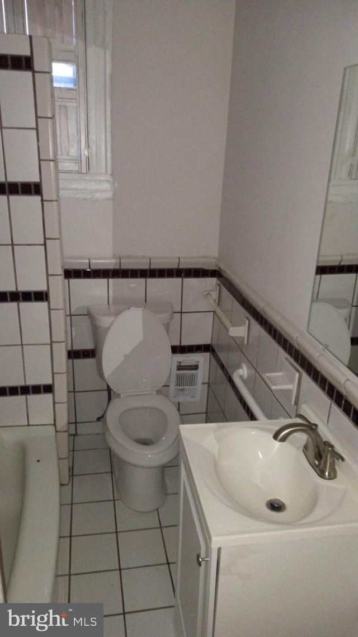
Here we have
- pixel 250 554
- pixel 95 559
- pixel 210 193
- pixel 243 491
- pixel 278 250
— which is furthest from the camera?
pixel 210 193

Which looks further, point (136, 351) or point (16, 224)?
point (136, 351)

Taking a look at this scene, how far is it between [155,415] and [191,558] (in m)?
1.05

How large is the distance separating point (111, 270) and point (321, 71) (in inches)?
54.6

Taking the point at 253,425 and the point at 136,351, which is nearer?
the point at 253,425

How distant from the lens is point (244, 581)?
1.07 meters

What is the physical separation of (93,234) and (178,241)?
0.44 metres

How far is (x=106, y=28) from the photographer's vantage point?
2037 millimetres

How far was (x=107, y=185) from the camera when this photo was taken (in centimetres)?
225

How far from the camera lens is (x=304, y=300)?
1445 mm

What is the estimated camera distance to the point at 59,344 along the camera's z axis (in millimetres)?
2090

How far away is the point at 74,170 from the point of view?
2209mm

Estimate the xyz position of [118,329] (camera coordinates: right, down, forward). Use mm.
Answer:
(-289, 52, 2223)

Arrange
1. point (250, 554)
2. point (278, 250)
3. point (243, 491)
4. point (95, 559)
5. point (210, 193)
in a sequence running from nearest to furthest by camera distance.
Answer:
1. point (250, 554)
2. point (243, 491)
3. point (278, 250)
4. point (95, 559)
5. point (210, 193)

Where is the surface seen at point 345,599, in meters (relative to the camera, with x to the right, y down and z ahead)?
(0.41, 0.69, 1.14)

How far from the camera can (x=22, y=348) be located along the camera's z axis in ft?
6.81

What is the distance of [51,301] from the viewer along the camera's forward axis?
2.02m

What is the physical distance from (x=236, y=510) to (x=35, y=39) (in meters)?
1.69

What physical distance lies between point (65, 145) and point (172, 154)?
508mm

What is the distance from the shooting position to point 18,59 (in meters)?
1.70

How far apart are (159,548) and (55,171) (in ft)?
5.39

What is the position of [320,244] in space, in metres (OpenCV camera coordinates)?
(0.40, -0.21, 1.33)
